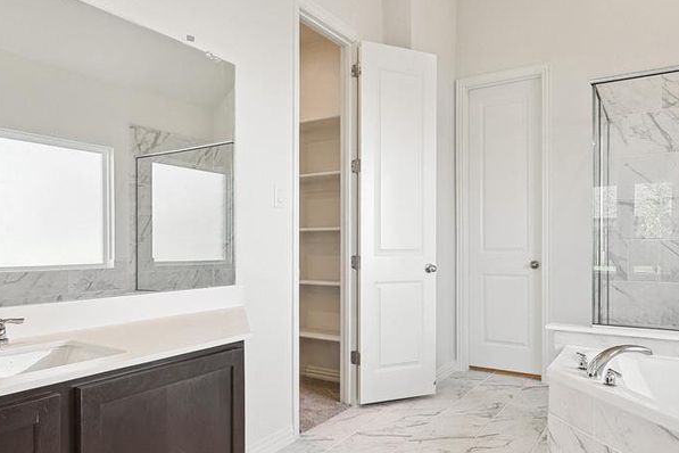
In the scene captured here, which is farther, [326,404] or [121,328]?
[326,404]

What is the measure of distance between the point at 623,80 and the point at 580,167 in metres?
0.80

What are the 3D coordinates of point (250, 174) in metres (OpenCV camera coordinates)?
(-0.42, -0.24, 2.45)

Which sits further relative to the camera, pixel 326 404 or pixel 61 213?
pixel 326 404

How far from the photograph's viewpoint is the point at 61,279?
1620 mm

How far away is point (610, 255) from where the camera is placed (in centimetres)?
321

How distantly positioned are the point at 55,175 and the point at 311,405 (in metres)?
2.21

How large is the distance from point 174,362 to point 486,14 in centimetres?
389

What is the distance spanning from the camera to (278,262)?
263cm

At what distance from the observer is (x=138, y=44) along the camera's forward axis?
6.34 feet

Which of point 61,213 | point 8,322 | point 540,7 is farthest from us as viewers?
point 540,7

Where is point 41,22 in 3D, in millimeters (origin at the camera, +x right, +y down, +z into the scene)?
(-918, -626, 1615)

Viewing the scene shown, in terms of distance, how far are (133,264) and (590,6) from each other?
3666mm

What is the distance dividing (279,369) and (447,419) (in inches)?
43.8

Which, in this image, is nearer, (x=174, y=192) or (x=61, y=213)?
(x=61, y=213)

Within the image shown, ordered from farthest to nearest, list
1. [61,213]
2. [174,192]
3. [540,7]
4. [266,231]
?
[540,7] > [266,231] > [174,192] > [61,213]

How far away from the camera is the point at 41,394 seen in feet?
3.61

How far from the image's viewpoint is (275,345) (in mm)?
2594

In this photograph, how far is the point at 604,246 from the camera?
3.25 m

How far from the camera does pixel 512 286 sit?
409cm

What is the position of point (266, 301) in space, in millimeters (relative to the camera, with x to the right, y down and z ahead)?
(-358, 366, 2539)

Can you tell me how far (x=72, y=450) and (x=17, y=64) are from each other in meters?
1.12

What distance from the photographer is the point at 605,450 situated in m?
1.91
